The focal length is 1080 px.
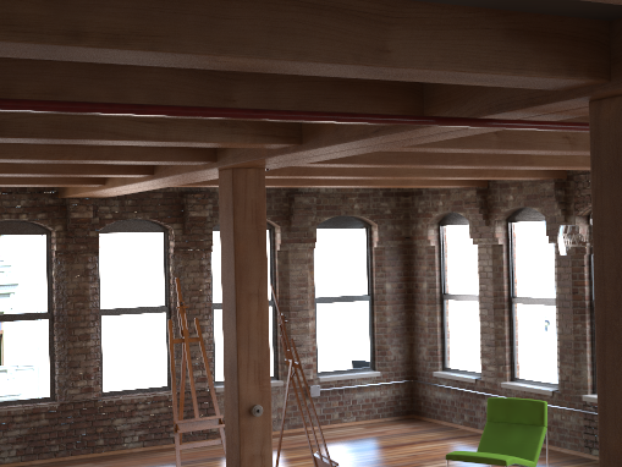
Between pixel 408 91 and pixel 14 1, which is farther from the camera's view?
pixel 408 91

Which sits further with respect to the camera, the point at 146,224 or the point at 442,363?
the point at 442,363

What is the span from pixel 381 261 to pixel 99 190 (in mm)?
4873

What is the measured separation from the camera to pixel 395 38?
13.7ft

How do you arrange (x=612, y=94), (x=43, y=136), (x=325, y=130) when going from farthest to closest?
1. (x=325, y=130)
2. (x=43, y=136)
3. (x=612, y=94)

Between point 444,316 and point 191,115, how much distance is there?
10.4 metres

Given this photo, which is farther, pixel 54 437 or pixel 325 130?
pixel 54 437

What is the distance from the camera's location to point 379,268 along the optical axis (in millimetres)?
14962

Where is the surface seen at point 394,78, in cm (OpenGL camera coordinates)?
(34, 64, -445)

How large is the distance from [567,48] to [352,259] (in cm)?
1043

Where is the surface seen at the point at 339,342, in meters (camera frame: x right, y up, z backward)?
(0.39, -1.49, -14.77)

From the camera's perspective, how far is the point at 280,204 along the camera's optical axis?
14.2 m

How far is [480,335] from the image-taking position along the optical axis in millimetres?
13715

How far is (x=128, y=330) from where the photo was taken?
13.4m

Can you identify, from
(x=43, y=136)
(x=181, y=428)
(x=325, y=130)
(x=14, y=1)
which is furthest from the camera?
(x=181, y=428)

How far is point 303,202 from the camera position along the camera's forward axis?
14.1 m

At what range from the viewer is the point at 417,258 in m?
15.0

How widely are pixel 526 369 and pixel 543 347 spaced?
17.5 inches

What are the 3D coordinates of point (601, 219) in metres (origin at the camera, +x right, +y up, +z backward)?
(1.34, 0.06, -4.93)

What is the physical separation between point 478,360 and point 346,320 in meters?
1.93

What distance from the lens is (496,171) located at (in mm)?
11684

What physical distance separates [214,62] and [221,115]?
0.75 meters

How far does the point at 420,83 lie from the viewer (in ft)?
19.6
